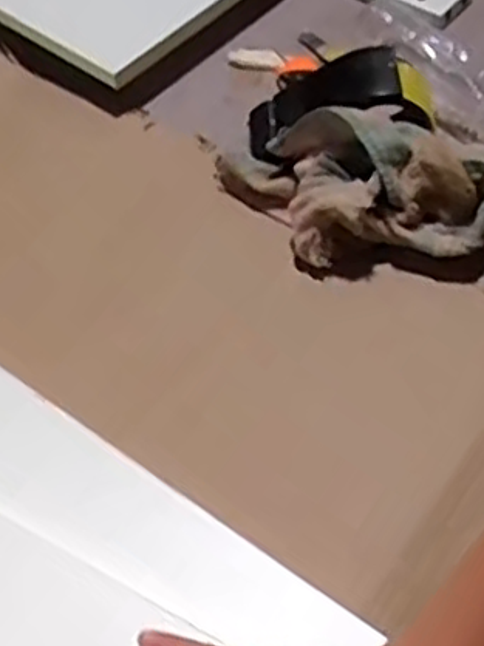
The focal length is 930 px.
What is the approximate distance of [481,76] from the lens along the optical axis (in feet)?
2.636

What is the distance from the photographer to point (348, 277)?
28.73 inches

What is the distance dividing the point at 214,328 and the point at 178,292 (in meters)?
0.047

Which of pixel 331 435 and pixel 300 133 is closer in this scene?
pixel 331 435

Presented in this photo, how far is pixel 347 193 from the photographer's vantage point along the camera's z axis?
2.257 ft

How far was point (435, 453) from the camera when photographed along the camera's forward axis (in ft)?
2.126

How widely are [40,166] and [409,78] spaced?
0.343 metres

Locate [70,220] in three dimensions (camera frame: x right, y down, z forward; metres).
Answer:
(-0.147, -0.089, 0.808)

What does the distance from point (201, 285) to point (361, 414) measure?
17.0 cm

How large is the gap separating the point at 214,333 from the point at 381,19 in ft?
1.140

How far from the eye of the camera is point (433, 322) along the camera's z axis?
0.703 m

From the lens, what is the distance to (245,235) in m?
0.762

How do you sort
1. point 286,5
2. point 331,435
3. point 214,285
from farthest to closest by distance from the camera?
point 286,5
point 214,285
point 331,435

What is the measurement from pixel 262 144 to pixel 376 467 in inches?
11.45

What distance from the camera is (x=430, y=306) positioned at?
0.708 meters

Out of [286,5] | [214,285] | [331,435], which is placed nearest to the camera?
[331,435]

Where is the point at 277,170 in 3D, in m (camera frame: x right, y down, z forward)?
(0.030, -0.128, 0.772)

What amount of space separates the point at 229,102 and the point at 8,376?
0.349 metres

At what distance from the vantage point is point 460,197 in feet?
2.334

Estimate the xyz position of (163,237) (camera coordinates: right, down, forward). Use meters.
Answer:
(-0.065, -0.073, 0.780)

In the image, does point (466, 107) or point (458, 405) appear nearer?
point (458, 405)

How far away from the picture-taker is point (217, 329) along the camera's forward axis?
0.722m

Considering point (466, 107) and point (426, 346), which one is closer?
point (426, 346)
